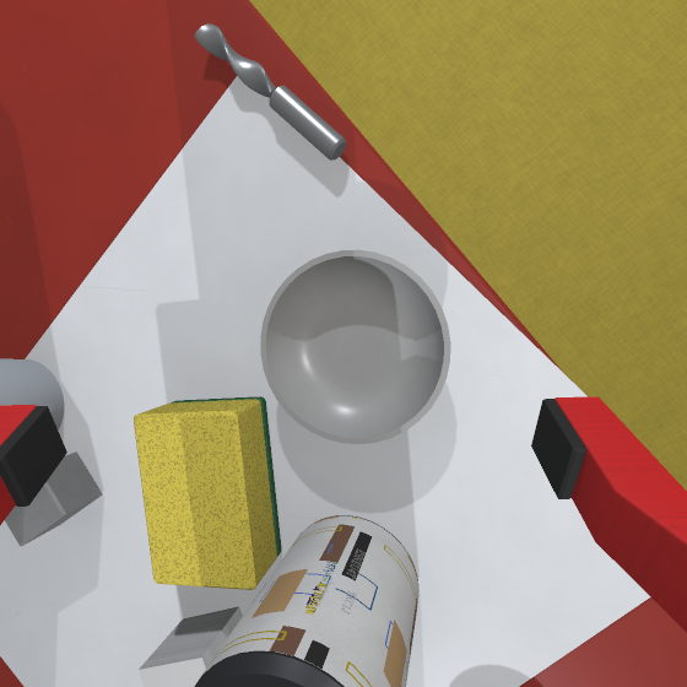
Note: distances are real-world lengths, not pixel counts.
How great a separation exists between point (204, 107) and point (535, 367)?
0.223 m

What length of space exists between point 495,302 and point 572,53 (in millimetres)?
826

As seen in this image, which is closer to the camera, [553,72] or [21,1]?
[21,1]

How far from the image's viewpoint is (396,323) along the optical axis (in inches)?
9.27

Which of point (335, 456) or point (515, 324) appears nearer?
point (515, 324)

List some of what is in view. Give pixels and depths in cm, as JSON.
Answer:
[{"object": "cube", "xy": [189, 649], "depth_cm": 25.0}, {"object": "can", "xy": [326, 615], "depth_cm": 17.3}, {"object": "bowl", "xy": [355, 346], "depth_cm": 24.2}, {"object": "sponge", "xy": [209, 492], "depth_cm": 23.3}, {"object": "block", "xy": [54, 501], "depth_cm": 26.6}]

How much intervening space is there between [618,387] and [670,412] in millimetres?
94

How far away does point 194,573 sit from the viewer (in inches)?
9.41

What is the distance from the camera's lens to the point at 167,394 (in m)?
0.277

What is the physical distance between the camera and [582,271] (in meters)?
0.839

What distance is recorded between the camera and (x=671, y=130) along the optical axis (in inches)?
30.95

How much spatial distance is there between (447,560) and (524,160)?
0.798 metres

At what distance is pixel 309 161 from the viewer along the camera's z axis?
0.243m

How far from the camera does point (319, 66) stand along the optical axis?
0.922 metres

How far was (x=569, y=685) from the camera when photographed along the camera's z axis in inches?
9.27

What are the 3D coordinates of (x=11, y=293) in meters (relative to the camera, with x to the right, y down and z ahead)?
(-0.214, -0.032, 0.300)

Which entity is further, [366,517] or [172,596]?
[172,596]

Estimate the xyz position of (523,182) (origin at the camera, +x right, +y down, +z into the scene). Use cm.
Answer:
(32.8, -29.4, 85.0)
